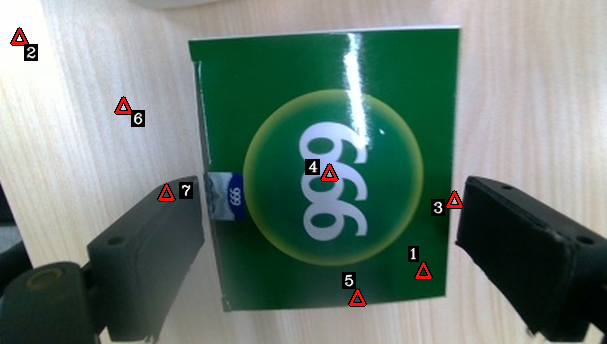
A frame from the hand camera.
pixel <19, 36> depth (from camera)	0.153 m
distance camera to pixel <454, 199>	0.169 m
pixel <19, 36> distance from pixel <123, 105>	0.058 m
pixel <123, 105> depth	0.159 m
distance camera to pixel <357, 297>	0.100 m
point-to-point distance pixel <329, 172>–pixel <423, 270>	0.044 m
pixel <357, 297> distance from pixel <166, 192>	0.066 m
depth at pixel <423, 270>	0.098 m
